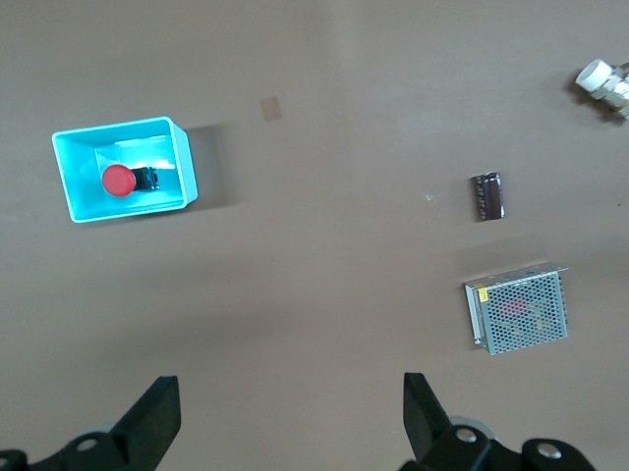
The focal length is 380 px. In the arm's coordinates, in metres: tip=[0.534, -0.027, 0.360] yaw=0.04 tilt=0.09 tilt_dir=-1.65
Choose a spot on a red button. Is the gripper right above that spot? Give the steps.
Red button: pixel (119, 179)
Spot straight below the gripper: (313, 235)
Gap right in the picture ≈ -0.224 m
Gap up in the picture ≈ 0.086 m
Picture right, in the arm's axes = (cos(yaw), sin(yaw)) = (cos(0.04), sin(0.04)) = (0.999, 0.040)
Picture up, in the arm's axes = (-sin(yaw), cos(yaw)) = (-0.040, 0.999)
Move = gap right · picture right + gap up · picture up = -0.224 · (0.999, 0.040) + 0.086 · (-0.040, 0.999) = (-0.227, 0.077) m
New position = tip + move = (0.534, -0.027) + (-0.227, 0.077) = (0.307, 0.050) m
Distance to move = √((-0.227)² + 0.077²) = 0.240 m
Lined up (within 0.02 m)? 0.240 ≥ 0.02, so no
